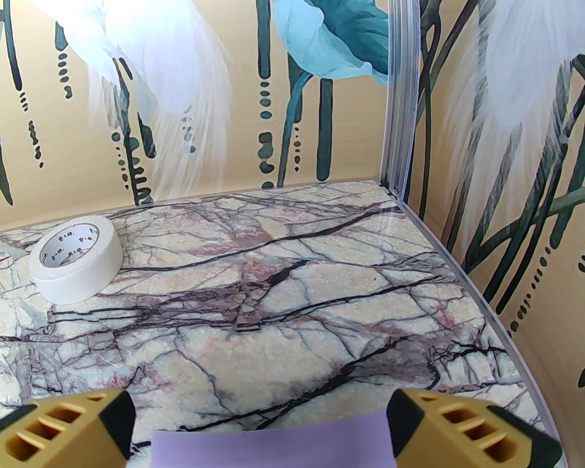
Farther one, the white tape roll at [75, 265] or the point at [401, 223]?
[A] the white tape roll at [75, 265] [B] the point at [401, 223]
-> B
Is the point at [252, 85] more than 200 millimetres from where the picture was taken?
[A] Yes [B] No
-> A
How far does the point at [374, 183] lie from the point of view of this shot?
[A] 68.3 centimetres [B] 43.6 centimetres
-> B
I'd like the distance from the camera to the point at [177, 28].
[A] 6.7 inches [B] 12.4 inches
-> B
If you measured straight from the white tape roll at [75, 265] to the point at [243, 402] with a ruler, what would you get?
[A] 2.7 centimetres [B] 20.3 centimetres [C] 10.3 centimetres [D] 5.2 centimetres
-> B
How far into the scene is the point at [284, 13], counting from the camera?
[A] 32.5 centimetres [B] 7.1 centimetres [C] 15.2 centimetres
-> A
